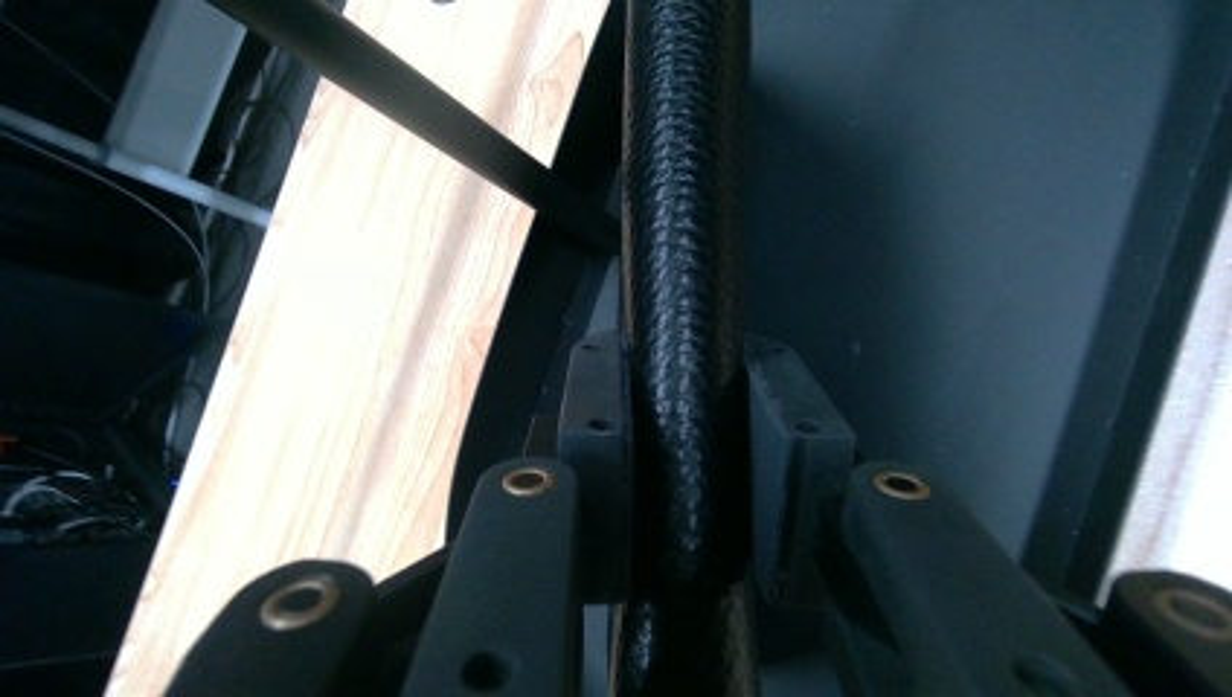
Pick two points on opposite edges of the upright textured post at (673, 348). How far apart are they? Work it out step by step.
Real span ≈ 1.8 cm
Opposite edges: (626, 348), (742, 348)
Apparent span = 742 - 626 = 116 px
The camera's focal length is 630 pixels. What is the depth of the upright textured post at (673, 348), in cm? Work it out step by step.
Depth = focal length * real span / apparent span = 630 * 1.8 / 116 = 9.8 cm
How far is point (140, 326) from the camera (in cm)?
121.8
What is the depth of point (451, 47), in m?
0.28
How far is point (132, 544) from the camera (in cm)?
108.8
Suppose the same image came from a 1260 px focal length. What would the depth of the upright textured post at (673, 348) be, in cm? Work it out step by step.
Depth = focal length * real span / apparent span = 1260 * 1.8 / 116 = 19.6 cm
